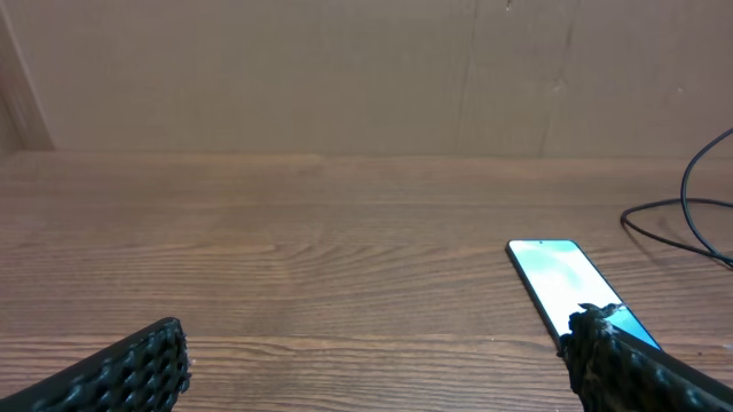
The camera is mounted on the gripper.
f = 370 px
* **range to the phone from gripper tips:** 31.3 cm
